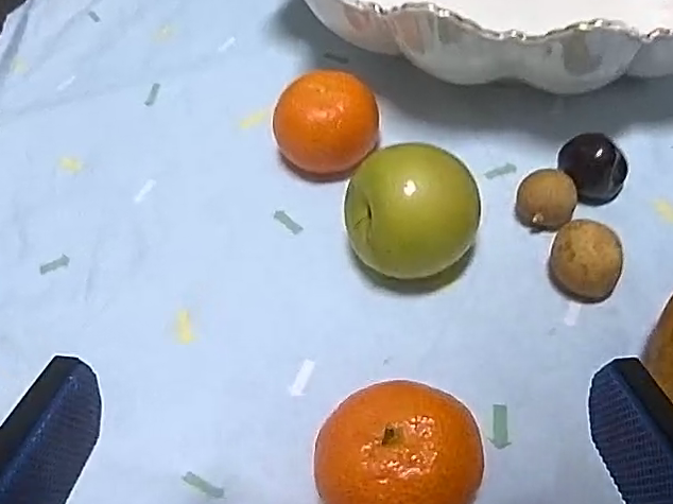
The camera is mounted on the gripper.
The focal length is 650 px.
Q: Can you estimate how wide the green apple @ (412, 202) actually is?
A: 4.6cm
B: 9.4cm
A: A: 4.6cm
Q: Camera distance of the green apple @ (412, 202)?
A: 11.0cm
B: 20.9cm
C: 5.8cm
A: B: 20.9cm
